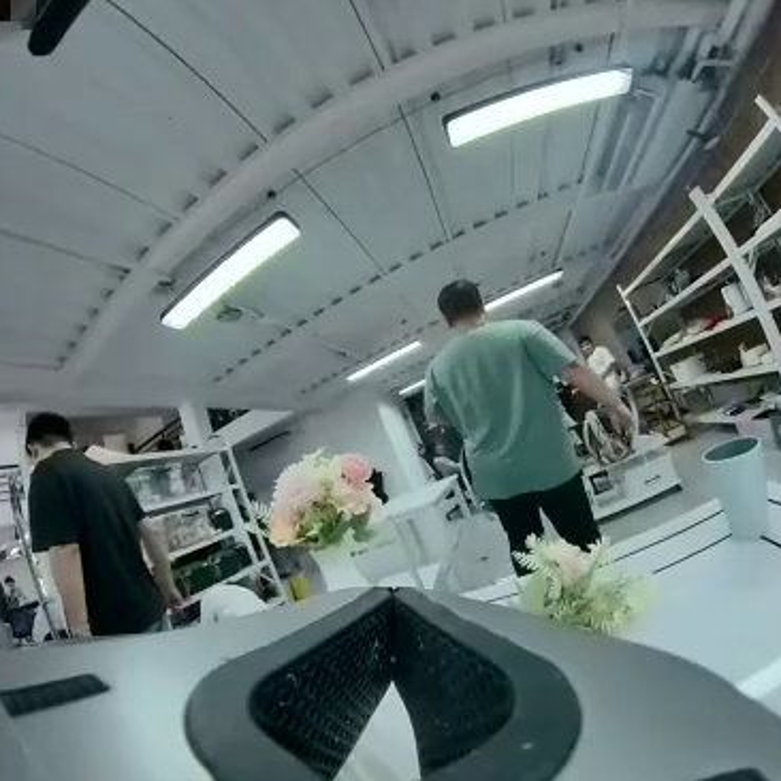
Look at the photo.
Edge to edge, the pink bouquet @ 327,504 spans 0.131 m.
